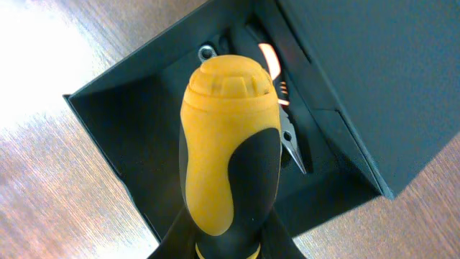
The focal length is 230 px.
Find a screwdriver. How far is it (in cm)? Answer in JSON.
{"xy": [231, 126], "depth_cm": 6.1}
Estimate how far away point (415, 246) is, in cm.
26.0
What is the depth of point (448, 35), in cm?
22.2
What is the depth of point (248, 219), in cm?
7.1
